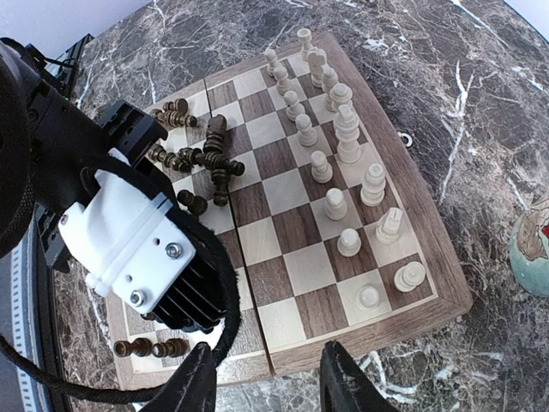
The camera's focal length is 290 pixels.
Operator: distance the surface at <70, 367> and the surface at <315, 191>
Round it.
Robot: 13 in
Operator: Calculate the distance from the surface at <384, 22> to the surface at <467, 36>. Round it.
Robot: 4 in
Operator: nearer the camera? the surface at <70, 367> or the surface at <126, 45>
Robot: the surface at <70, 367>
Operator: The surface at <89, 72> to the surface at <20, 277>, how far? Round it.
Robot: 15 in
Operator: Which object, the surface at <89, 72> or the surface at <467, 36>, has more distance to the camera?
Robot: the surface at <89, 72>
